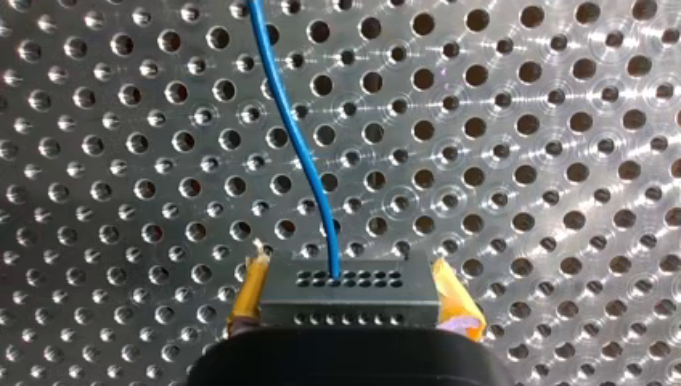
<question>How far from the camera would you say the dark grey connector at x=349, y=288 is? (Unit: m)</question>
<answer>0.114 metres</answer>
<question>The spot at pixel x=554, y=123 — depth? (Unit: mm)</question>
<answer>190 millimetres</answer>
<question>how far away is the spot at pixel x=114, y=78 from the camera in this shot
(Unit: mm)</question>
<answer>200 millimetres</answer>
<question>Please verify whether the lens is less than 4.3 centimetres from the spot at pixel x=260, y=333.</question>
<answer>No</answer>
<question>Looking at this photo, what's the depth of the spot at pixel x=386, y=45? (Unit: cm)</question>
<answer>18.8 centimetres</answer>
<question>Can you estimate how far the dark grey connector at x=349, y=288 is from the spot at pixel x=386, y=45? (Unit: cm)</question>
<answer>11.1 centimetres</answer>
